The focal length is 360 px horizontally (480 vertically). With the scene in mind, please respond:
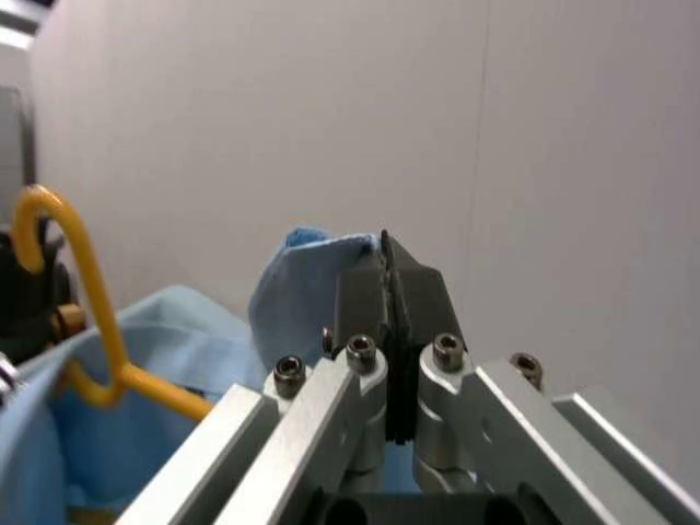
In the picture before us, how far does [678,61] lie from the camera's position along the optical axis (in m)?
0.443

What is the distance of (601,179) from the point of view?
0.499 metres

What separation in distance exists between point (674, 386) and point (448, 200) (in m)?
0.372

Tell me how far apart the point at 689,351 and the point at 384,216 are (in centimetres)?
49.2

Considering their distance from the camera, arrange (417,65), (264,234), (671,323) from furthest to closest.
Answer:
(264,234), (417,65), (671,323)

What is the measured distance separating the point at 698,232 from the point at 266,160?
89.3 centimetres

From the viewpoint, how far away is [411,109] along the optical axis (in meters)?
0.697

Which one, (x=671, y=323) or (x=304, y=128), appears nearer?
(x=671, y=323)

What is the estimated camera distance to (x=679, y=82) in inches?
17.42

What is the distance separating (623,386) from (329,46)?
748 millimetres

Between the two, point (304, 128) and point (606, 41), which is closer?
point (606, 41)

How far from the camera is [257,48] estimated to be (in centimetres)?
101.1

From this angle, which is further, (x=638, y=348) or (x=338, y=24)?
(x=338, y=24)

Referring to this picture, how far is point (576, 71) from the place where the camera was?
1.688 feet

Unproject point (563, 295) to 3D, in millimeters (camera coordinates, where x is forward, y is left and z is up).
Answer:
(540, -334, -36)

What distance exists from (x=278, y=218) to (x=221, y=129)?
346 mm

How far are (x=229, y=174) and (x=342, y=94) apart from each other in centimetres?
49.2

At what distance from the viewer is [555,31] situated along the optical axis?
534mm

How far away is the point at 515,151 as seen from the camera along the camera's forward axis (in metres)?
0.575

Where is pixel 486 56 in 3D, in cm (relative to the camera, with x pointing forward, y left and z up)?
(60.1, -23.9, 26.5)

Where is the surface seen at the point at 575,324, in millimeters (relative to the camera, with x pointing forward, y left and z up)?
(531, -347, -68)

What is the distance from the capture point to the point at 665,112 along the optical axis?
45.2 cm

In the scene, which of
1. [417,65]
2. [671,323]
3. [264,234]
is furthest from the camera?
[264,234]
